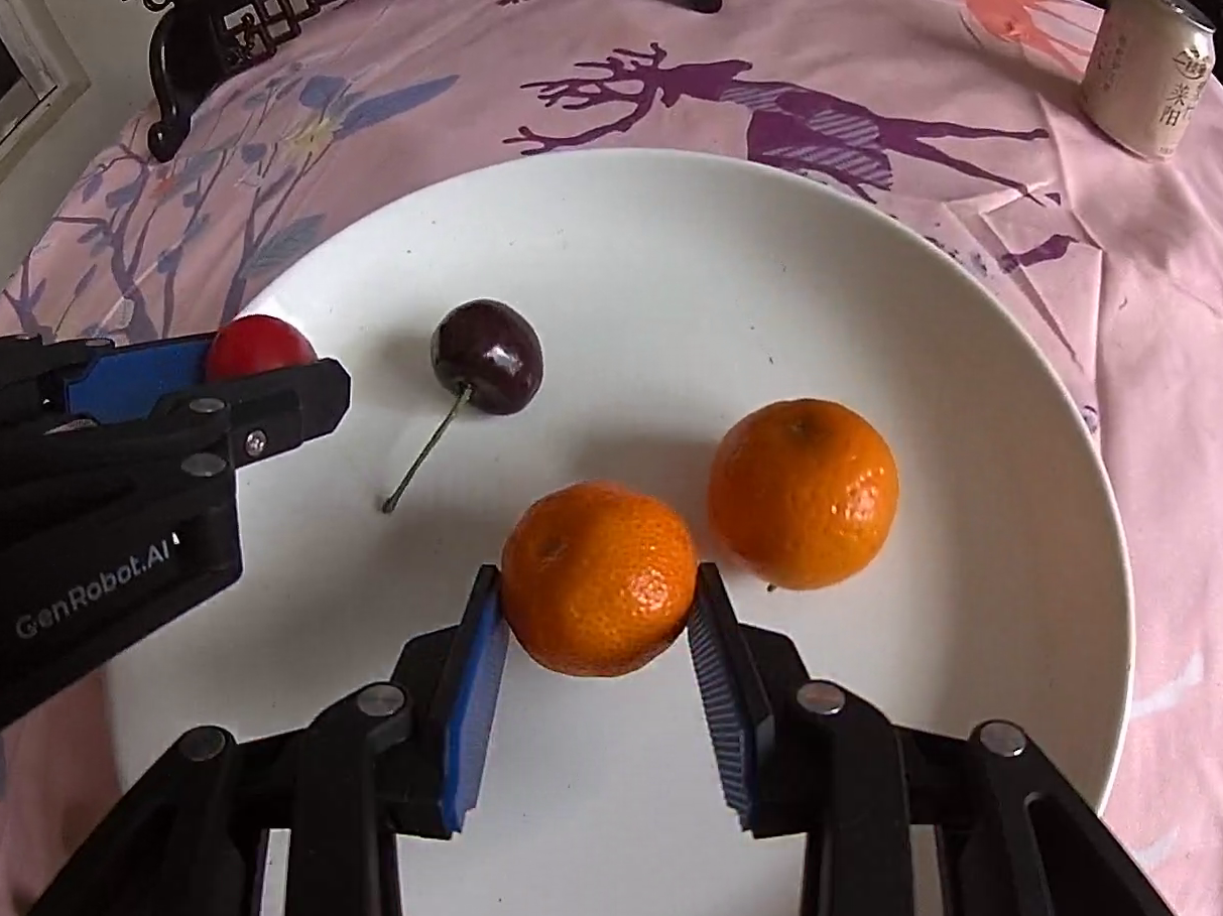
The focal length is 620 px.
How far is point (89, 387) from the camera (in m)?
0.11
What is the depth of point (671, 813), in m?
0.12
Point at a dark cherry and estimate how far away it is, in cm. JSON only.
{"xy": [484, 348], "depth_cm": 15.2}
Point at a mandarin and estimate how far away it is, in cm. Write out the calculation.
Pixel: (601, 566)
Opposite edges: (501, 579), (695, 579)
Size in the image = 695 - 501 = 194 px
Real size ≈ 3.4 cm
Depth = focal length · real size / size in the image = 620 · 3.4 / 194 = 10.9 cm
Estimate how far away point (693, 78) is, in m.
0.25
